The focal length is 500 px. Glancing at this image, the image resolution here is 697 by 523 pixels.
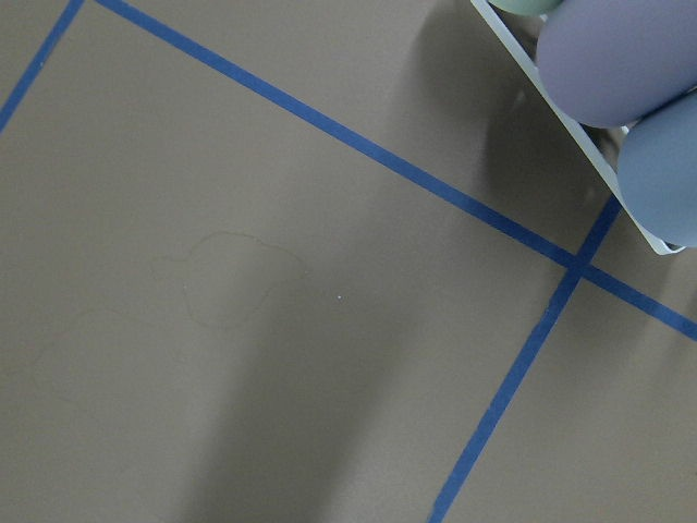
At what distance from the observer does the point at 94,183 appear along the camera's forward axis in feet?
1.160

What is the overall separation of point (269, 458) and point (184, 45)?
292 millimetres

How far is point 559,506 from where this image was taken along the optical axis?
12.53 inches

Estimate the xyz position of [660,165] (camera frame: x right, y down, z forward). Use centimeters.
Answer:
(15.2, -4.6, 24.4)

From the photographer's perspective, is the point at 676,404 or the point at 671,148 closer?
the point at 671,148

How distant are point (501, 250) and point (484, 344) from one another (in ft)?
0.208

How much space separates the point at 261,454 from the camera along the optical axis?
0.333 m

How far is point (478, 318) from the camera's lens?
0.330 metres

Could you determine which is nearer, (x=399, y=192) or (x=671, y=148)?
(x=671, y=148)

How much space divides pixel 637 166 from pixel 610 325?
4.45 inches

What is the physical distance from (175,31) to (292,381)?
260mm

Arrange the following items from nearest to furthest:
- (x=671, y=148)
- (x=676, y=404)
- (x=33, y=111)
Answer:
(x=671, y=148) → (x=676, y=404) → (x=33, y=111)

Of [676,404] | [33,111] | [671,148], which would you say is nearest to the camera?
[671,148]

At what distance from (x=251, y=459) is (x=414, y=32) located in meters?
0.309

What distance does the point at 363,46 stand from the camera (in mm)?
347

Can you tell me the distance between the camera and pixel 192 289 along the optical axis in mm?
344

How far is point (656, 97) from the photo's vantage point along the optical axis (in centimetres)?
24.0

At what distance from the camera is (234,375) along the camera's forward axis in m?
0.338

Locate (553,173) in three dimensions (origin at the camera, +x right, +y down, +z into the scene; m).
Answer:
(0.136, -0.057, 0.333)

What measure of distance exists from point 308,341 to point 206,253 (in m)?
0.093

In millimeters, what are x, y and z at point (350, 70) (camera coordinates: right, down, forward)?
(1, -131, 347)

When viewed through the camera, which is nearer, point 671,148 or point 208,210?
point 671,148

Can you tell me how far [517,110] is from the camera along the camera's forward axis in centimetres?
33.7
